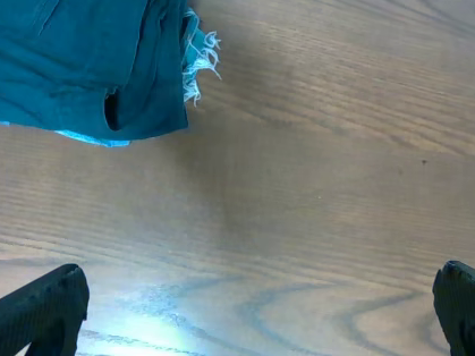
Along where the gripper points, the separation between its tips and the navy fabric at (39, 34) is 0.301 metres.
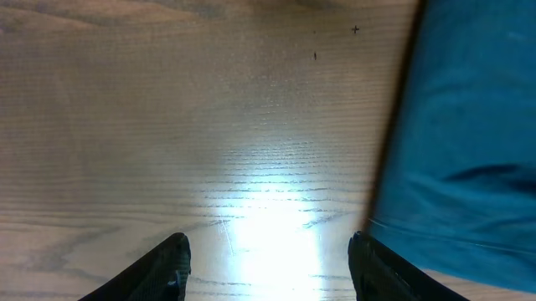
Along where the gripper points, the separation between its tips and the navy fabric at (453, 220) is 0.128 metres.
